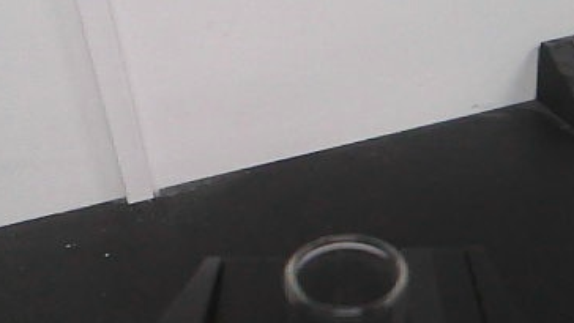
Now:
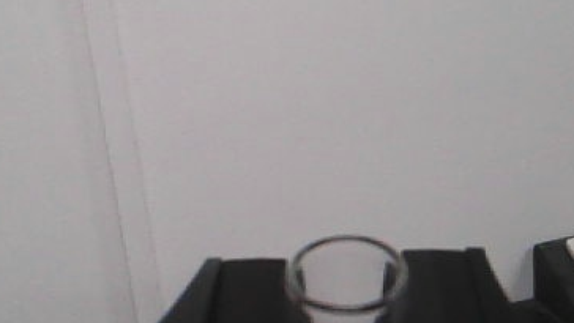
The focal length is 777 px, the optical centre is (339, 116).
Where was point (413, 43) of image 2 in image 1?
out of view
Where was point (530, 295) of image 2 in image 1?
[532, 96]
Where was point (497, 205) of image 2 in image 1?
out of view
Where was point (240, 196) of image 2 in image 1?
out of view
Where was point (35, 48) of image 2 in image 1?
out of view
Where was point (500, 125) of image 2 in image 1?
out of view
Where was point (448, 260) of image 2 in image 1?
on the gripper
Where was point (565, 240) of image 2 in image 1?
out of view
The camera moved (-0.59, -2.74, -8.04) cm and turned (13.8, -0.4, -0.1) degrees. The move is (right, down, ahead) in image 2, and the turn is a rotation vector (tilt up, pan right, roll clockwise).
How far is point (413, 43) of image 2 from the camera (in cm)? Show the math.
In image 1: out of view, so can't triangulate
Depth by eye ≈ 80.7 cm
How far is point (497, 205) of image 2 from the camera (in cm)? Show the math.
In image 1: out of view, so can't triangulate
Depth by eye ≈ 88.1 cm
